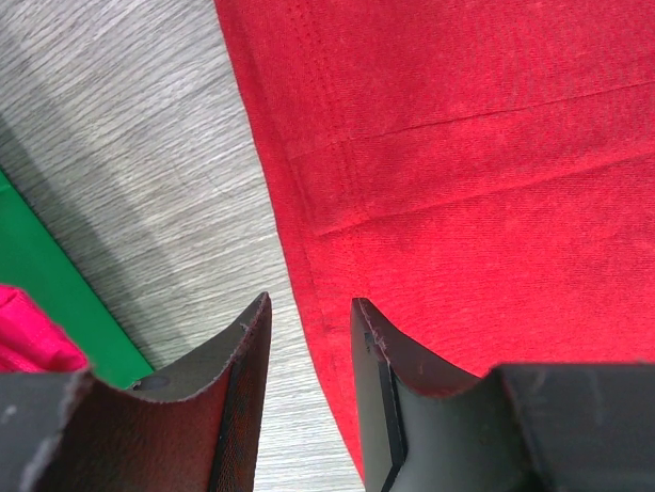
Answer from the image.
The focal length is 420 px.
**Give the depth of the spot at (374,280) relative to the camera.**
It's 7.3in away.

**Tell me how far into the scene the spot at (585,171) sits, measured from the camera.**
Depth: 5.8in.

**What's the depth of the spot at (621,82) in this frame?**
Close to 5.2in.

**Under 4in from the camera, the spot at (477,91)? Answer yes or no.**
no

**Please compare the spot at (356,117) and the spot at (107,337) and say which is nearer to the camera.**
The closer one is the spot at (356,117).

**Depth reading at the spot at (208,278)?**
Maybe 8.2in.

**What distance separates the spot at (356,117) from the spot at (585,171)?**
Looks like 3.3in.

